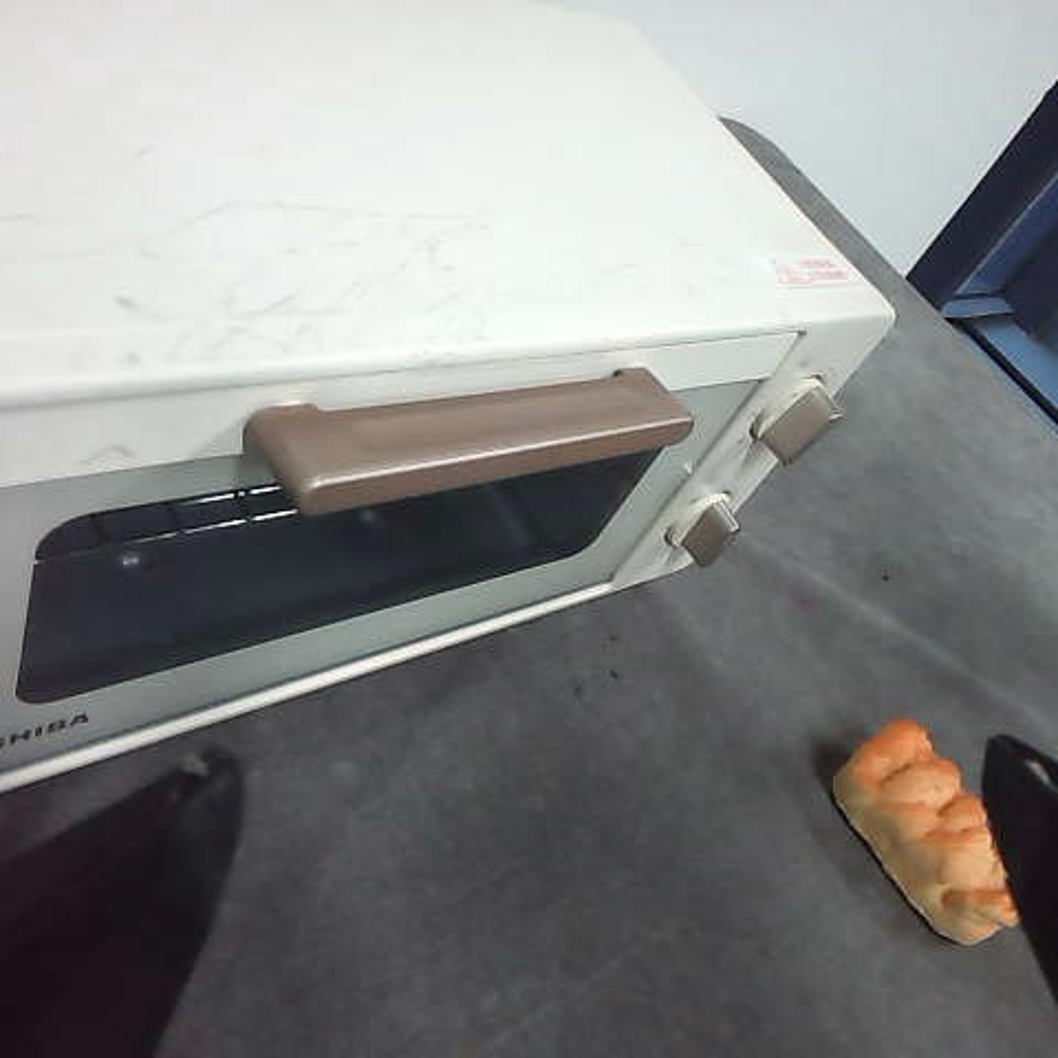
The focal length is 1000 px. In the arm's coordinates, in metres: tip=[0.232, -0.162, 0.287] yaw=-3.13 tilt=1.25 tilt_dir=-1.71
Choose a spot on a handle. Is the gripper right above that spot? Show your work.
Handle: at (351, 457)
Spot straight below the gripper: below the image
Gap right in the image ~ -0.042 m
Gap up in the image ~ 0.113 m
Image right, in the arm's axes = (cos(yaw), sin(yaw)) = (cos(-3.13), sin(-3.13)) = (-1.000, -0.012)
Image up, in the arm's axes = (-sin(yaw), cos(yaw)) = (0.012, -1.000)
Move = gap right * image right + gap up * image up = -0.042 * (-1.000, -0.012) + 0.113 * (0.012, -1.000) = (0.043, -0.112) m
New position = tip + move = (0.232, -0.162) + (0.043, -0.112) = (0.275, -0.274) m
Distance to move = sqrt(0.043**2 + (-0.112)**2) = 0.120 m
Lined up (within 0.02 m)? 0.120 >= 0.02, so no
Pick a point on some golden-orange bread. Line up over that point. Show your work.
Golden-orange bread: at (900, 794)
Spot straight below the gripper: below the image
Gap right in the image ~ 0.242 m
Gap up in the image ~ 0.200 m
Image right, in the arm's axes = (cos(yaw), sin(yaw)) = (cos(-3.13), sin(-3.13)) = (-1.000, -0.012)
Image up, in the arm's axes = (-sin(yaw), cos(yaw)) = (0.012, -1.000)
Move = gap right * image right + gap up * image up = 0.242 * (-1.000, -0.012) + 0.200 * (0.012, -1.000) = (-0.240, -0.203) m
New position = tip + move = (0.232, -0.162) + (-0.240, -0.203) = (-0.008, -0.365) m
Distance to move = sqrt((-0.240)**2 + (-0.203)**2) = 0.314 m
Lined up before moving (within 0.02 m)? 0.314 >= 0.02, so no
